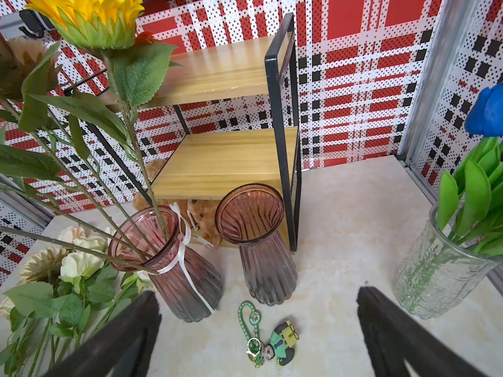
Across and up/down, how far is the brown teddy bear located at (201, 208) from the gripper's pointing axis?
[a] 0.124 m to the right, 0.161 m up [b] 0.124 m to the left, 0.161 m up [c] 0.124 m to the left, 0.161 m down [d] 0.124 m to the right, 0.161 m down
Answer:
c
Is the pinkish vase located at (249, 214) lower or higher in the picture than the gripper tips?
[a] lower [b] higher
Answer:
b
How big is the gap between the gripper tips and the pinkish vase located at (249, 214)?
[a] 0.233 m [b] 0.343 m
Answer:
a
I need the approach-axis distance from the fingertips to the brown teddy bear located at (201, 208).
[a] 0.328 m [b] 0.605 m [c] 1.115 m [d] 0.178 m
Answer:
a
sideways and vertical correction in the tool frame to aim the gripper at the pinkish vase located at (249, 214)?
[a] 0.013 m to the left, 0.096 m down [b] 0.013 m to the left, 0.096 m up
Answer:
a
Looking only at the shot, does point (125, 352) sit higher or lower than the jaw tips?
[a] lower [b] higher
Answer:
a
